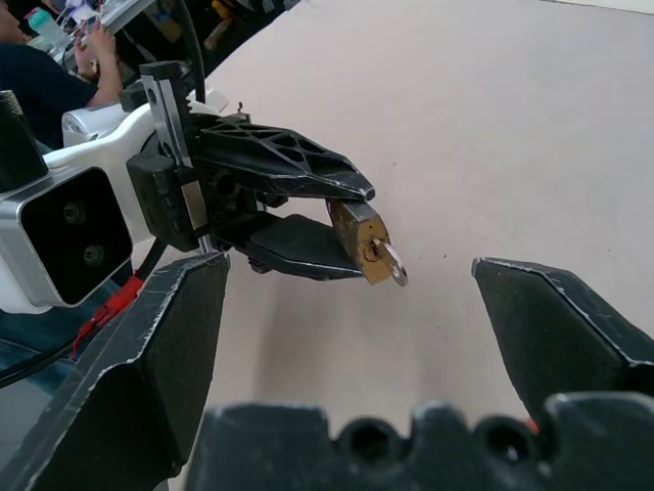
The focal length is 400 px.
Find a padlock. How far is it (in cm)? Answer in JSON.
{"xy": [358, 234], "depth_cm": 12.3}
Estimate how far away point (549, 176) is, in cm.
21.9
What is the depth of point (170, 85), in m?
0.13
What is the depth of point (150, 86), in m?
0.13
